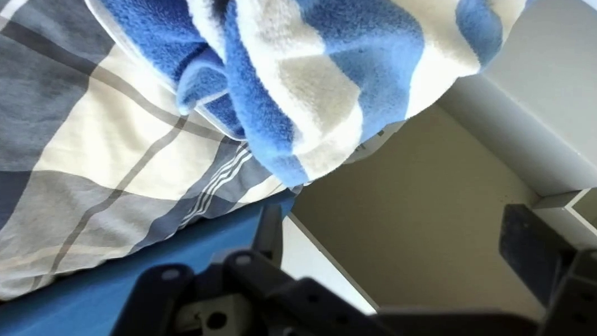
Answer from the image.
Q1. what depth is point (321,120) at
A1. Around 0.252 meters.

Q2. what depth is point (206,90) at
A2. Around 0.328 meters.

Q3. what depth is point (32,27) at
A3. Around 0.215 meters.

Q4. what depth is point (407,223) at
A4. Around 1.875 meters.

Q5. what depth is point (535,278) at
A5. Around 0.132 meters.

